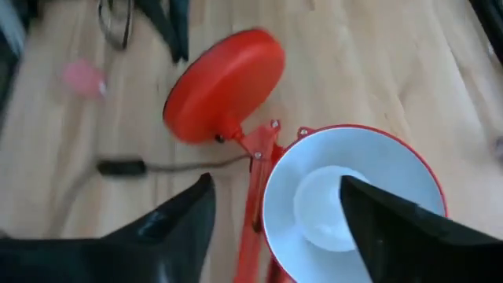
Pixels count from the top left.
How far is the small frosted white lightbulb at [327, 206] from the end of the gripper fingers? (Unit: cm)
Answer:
9.8
